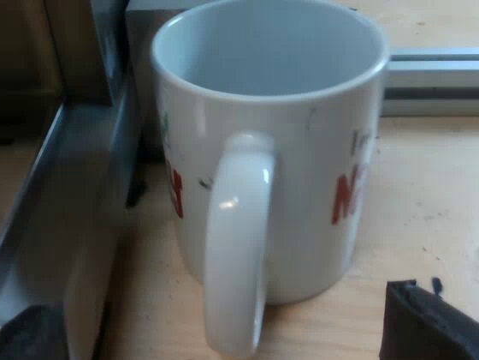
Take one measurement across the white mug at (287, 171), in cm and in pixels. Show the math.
Physical size ≈ 7.3 cm
Edges: (171, 187), (369, 161)
Size in the image = √((369 − 171)² + (187 − 161)²) = 200 px
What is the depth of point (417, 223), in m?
0.249
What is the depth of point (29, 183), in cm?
18.8
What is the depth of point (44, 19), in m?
0.213
